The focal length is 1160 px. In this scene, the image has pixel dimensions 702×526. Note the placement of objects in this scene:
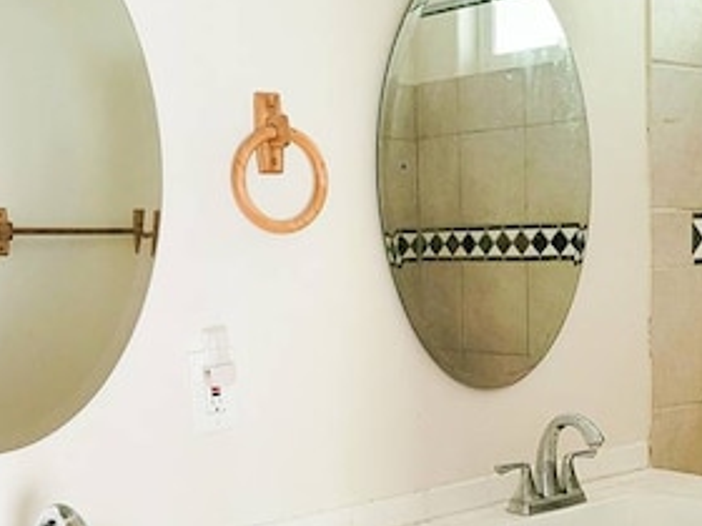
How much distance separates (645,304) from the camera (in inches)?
93.2

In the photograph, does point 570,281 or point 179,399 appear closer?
point 179,399

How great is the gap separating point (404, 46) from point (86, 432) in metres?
0.82

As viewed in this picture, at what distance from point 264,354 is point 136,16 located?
0.52 metres

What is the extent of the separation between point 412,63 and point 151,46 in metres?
0.47

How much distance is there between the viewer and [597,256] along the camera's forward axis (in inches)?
90.2

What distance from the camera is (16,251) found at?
1.66 meters

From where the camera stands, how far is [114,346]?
168 cm

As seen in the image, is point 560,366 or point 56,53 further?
point 560,366

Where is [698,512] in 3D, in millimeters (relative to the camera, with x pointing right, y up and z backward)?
(616, -442, -1986)

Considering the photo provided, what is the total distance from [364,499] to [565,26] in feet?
3.23

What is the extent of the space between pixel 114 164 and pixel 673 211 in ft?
4.01

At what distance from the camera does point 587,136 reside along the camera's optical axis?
2.27 m

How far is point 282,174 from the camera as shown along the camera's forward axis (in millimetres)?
1828

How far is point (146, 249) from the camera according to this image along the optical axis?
1.71 m

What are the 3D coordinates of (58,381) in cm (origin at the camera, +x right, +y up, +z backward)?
(-40, -17, -165)

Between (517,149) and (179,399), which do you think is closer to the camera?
(179,399)

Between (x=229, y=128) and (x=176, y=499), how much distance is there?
550mm

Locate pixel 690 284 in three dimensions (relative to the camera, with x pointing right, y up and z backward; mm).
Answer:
(729, -43, -2439)

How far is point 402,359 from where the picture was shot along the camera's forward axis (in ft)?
6.49

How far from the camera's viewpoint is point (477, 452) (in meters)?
2.08
